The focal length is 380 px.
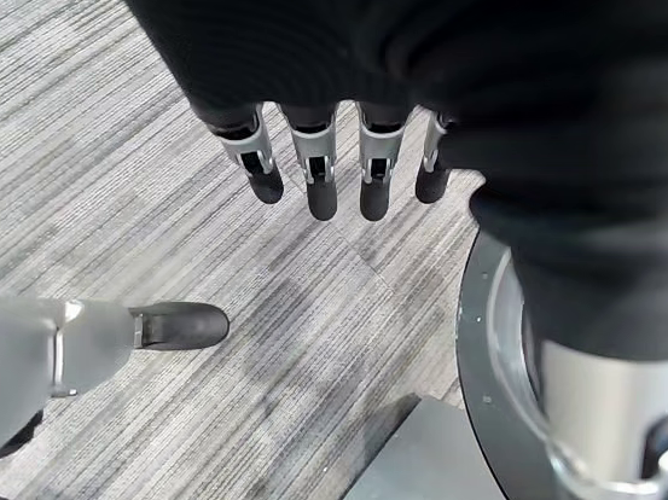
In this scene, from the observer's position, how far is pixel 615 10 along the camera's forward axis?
0.040 metres

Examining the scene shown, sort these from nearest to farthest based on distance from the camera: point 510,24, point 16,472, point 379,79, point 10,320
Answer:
1. point 510,24
2. point 379,79
3. point 10,320
4. point 16,472

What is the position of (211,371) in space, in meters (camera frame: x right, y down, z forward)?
(-0.171, 0.172, 0.536)

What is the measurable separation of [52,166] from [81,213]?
0.249 feet

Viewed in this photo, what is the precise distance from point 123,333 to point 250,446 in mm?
263

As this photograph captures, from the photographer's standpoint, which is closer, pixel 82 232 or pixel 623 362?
pixel 623 362

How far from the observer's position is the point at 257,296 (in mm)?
562

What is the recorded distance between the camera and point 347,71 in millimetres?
78

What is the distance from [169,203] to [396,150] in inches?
18.98

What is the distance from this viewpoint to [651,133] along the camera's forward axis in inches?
1.72

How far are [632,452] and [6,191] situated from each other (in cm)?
68.6

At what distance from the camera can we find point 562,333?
0.065 meters

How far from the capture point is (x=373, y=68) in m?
0.073

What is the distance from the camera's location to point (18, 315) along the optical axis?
233mm

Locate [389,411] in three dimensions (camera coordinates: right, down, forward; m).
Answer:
(0.092, 0.265, 0.602)

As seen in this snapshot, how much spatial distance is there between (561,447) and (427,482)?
0.472 metres

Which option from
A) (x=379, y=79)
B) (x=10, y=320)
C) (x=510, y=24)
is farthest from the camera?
(x=10, y=320)

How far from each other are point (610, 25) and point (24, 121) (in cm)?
69.8

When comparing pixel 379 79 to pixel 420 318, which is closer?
pixel 379 79

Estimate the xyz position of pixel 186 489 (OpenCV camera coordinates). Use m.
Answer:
(-0.201, 0.330, 0.515)

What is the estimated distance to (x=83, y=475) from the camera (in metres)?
0.488

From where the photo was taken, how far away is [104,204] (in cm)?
54.9
